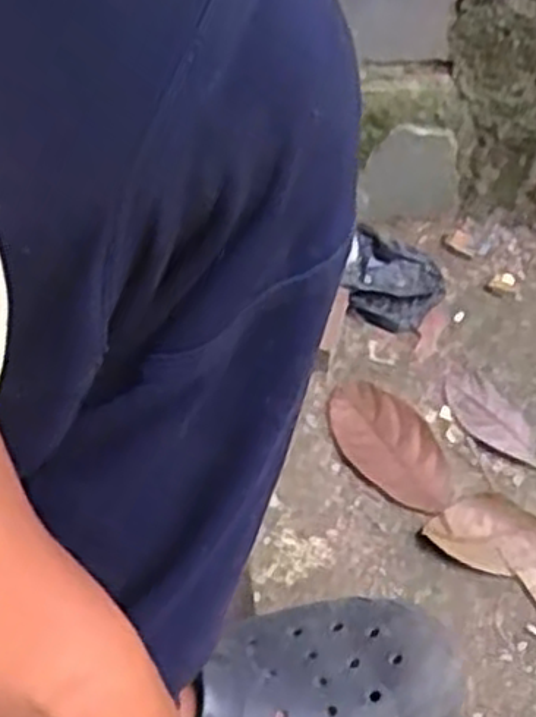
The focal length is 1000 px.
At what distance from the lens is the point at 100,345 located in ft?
0.930

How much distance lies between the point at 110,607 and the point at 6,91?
0.160 meters

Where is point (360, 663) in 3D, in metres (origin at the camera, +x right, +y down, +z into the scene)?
(0.053, 0.174, 0.553)

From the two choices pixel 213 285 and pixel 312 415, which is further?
pixel 312 415

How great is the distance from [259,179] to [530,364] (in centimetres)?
69.6

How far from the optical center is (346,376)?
0.904 metres

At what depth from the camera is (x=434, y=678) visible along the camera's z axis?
0.535 meters

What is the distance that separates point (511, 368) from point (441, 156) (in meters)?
0.205

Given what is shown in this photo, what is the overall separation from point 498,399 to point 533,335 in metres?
0.079

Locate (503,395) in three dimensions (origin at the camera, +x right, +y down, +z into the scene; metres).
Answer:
(0.211, 0.034, 0.899)

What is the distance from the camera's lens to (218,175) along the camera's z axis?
256 mm

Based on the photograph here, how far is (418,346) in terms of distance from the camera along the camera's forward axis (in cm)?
92.3

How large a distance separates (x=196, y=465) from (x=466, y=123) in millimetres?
678

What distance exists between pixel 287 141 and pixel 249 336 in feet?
0.230

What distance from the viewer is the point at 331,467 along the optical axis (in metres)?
0.853

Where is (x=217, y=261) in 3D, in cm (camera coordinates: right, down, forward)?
(-1.4, -2.5, 28.0)

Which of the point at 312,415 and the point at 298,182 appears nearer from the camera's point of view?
the point at 298,182

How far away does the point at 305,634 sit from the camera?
0.579m

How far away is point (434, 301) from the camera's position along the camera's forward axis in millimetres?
944

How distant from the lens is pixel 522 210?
3.282 feet
